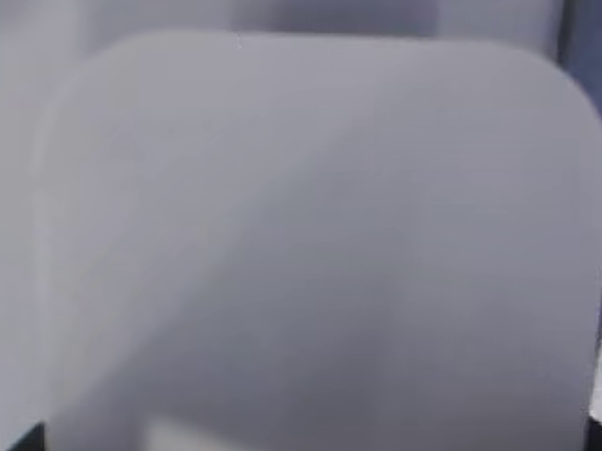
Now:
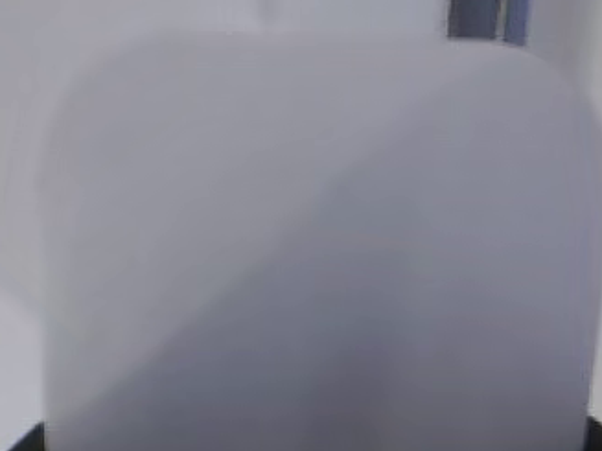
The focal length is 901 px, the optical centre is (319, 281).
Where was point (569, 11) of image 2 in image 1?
out of view
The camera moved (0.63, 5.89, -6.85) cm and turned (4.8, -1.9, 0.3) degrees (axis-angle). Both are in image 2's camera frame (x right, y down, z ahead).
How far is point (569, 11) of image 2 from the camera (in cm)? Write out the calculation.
Same point in image 1: out of view, so can't triangulate
Depth by eye ≈ 21.7 cm
